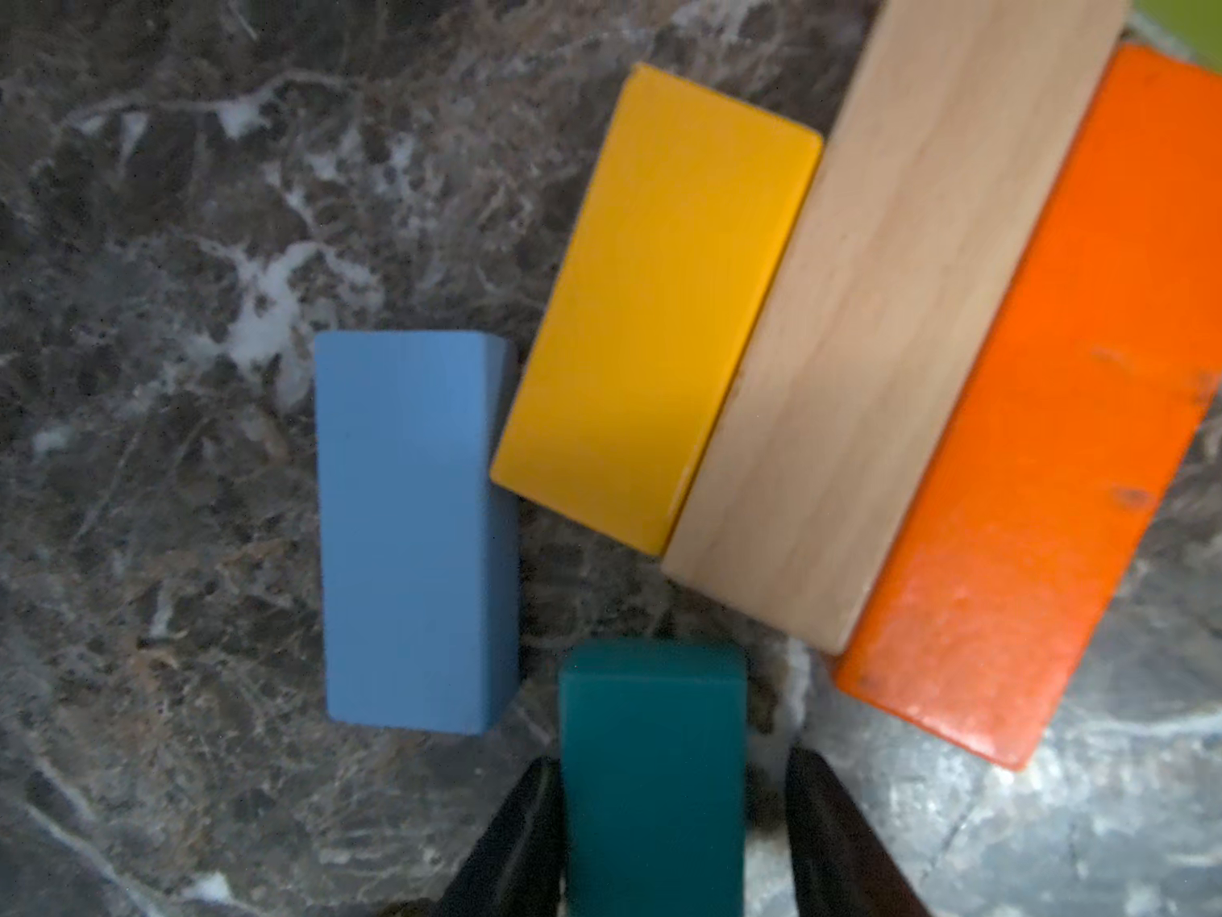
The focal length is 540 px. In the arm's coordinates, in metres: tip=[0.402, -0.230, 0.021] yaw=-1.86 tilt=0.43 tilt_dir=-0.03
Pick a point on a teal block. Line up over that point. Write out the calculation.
Teal block: pixel (654, 797)
Spot straight below the gripper: (668, 776)
Offset right in the picture ~ 0.000 m
Offset up in the picture ~ 0.003 m
Picture right, in the arm's axes = (cos(yaw), sin(yaw)) = (cos(-1.86), sin(-1.86)) = (-0.285, -0.958)
Picture up, in the arm's axes = (-sin(yaw), cos(yaw)) = (0.958, -0.285)
Move = offset right * picture right + offset up * picture up = 0.000 * (-0.285, -0.958) + 0.003 * (0.958, -0.285) = (0.003, -0.001) m
Goal = tip + move = (0.402, -0.230) + (0.003, -0.001) = (0.405, -0.231) m
Distance to move = sqrt(0.003**2 + (-0.001)**2) = 0.003 m
Lined up before the move (within 0.02 m)? 0.003 < 0.02, so yes
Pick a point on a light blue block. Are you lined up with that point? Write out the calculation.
Light blue block: pixel (409, 529)
Spot straight below the gripper: (668, 776)
Offset right in the picture ~ -0.039 m
Offset up in the picture ~ 0.043 m
Picture right, in the arm's axes = (cos(yaw), sin(yaw)) = (cos(-1.86), sin(-1.86)) = (-0.285, -0.958)
Picture up, in the arm's axes = (-sin(yaw), cos(yaw)) = (0.958, -0.285)
Move = offset right * picture right + offset up * picture up = -0.039 * (-0.285, -0.958) + 0.043 * (0.958, -0.285) = (0.052, 0.025) m
Goal = tip + move = (0.402, -0.230) + (0.052, 0.025) = (0.454, -0.205) m
Distance to move = sqrt(0.052**2 + 0.025**2) = 0.058 m
Lined up (within 0.02 m)? 0.058 >= 0.02, so no
